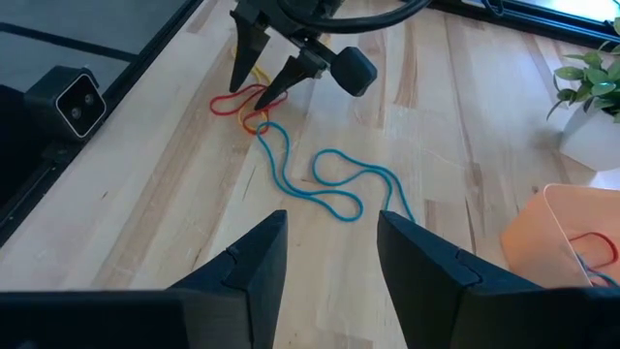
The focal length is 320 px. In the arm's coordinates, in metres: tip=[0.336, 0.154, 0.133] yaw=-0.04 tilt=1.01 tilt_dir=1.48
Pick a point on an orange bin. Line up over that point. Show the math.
Orange bin: at (552, 240)
Spot straight below the gripper: (304, 321)
Error right in the picture ≈ 0.180 m
Error up in the picture ≈ 0.049 m
Picture right, in the arm's axes = (cos(yaw), sin(yaw)) = (cos(-0.04), sin(-0.04)) = (0.999, -0.040)
Picture up, in the arm's axes = (-sin(yaw), cos(yaw)) = (0.040, 0.999)
Move = error right × picture right + error up × picture up = 0.180 × (0.999, -0.040) + 0.049 × (0.040, 0.999) = (0.182, 0.042) m
Target = tip + move = (0.336, 0.154) + (0.182, 0.042) = (0.518, 0.196) m
Length of the move = √(0.182² + 0.042²) = 0.187 m
Lined up before the move (within 0.02 m)? 0.187 ≥ 0.02, so no
